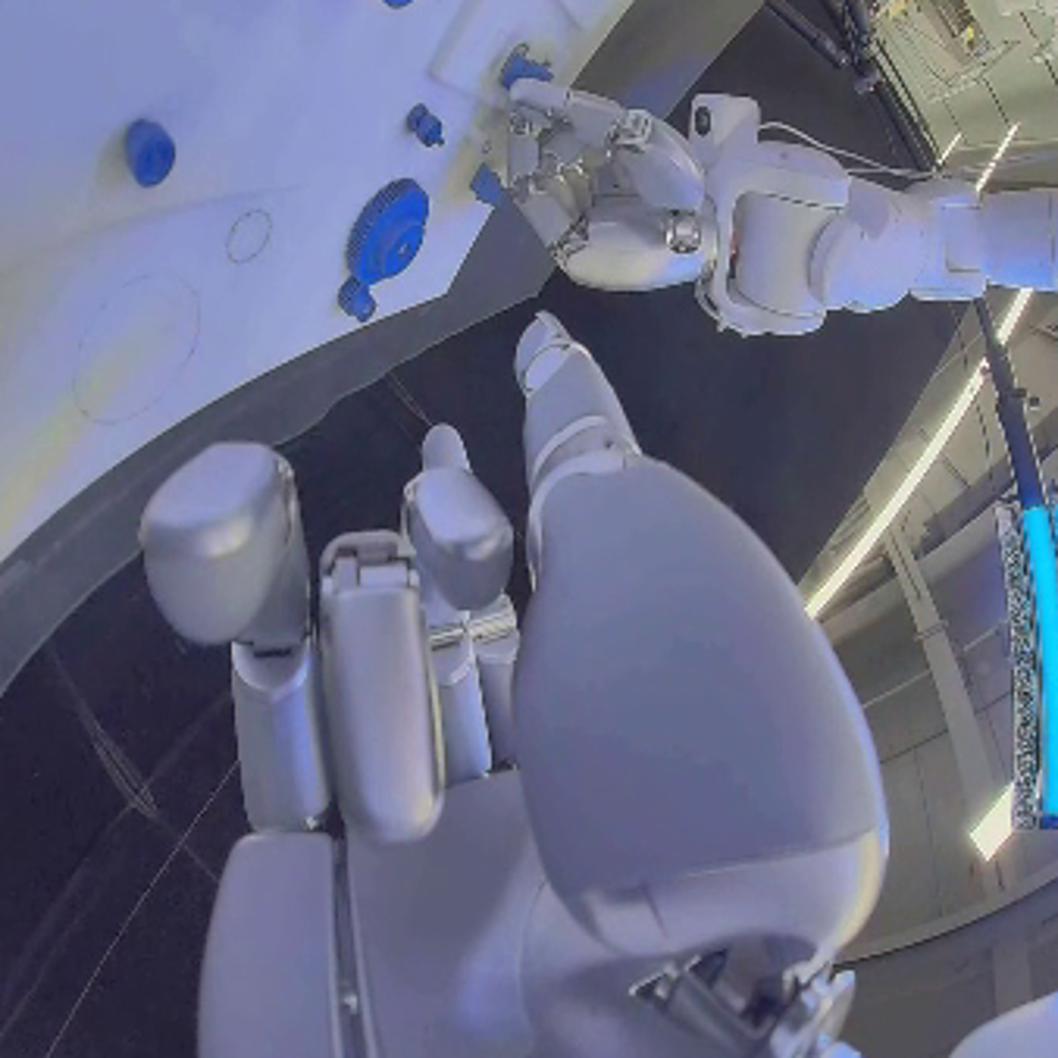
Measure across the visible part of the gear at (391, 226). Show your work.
True size ≈ 5.8 cm
Opposite edges: (364, 282), (414, 181)
Size in pixels = √((414 - 364)² + (282 - 181)²) = 113 px
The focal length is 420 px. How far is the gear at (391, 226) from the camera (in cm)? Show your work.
Distance = focal length · true size / size in pixels = 420 · 5.8 / 113 = 21.6 cm
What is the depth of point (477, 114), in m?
0.218
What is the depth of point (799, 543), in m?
1.194
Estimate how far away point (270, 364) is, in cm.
21.7
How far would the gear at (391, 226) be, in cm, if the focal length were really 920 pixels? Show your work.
Distance = focal length · true size / size in pixels = 920 · 5.8 / 113 = 47.2 cm
